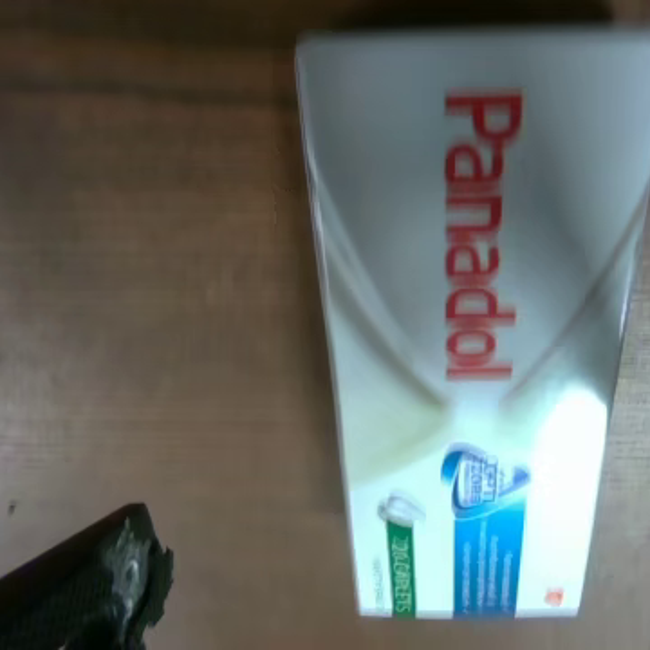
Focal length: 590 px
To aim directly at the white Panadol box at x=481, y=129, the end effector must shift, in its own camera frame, up.
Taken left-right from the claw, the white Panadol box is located 1.1 centimetres to the right.
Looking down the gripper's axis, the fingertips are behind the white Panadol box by 1.6 centimetres.
